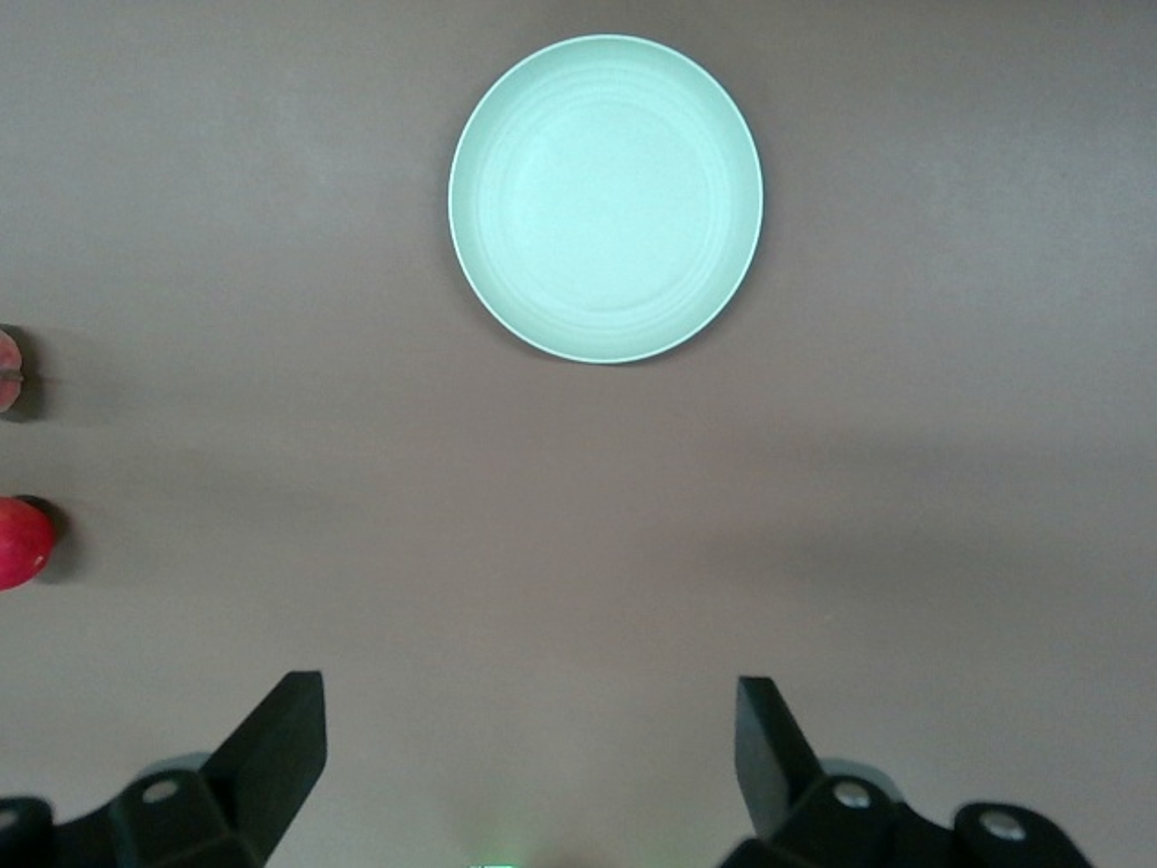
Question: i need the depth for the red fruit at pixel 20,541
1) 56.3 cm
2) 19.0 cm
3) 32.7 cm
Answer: 1

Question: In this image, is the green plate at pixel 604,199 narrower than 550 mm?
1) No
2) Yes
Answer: 2

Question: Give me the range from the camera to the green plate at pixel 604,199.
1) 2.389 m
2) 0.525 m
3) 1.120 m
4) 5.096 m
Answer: 2

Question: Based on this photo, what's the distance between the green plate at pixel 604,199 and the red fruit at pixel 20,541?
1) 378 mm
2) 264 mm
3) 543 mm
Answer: 3

